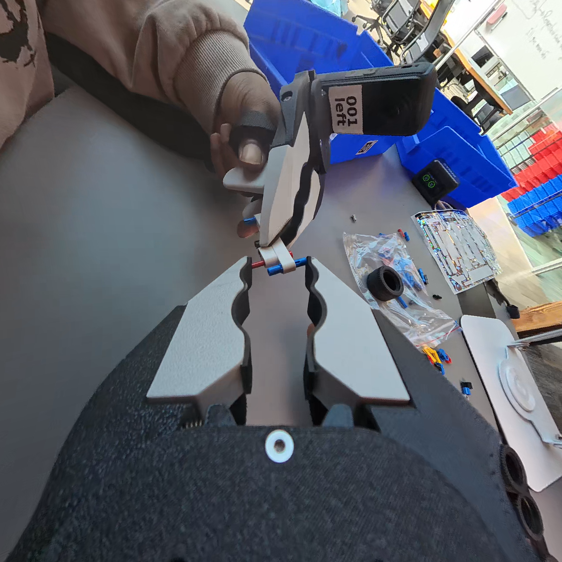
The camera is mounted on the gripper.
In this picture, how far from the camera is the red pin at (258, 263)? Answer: 145 mm.
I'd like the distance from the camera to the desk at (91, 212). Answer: 184 mm.
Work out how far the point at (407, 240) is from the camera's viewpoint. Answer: 405 mm.
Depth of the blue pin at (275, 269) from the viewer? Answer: 137 mm.
